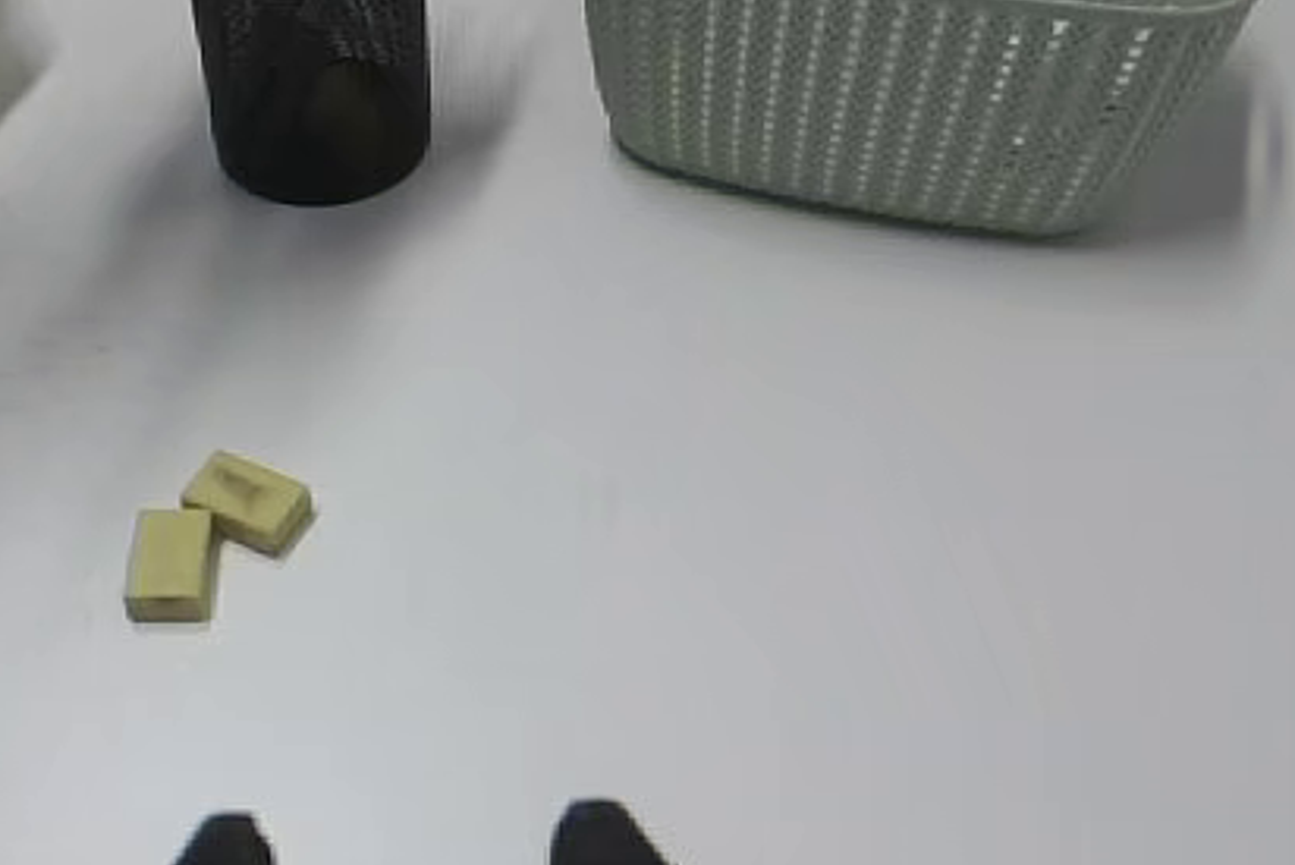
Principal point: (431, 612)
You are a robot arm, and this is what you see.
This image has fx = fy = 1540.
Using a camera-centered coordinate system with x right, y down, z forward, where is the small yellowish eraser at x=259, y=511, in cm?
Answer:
[-4.6, -2.7, 41.0]
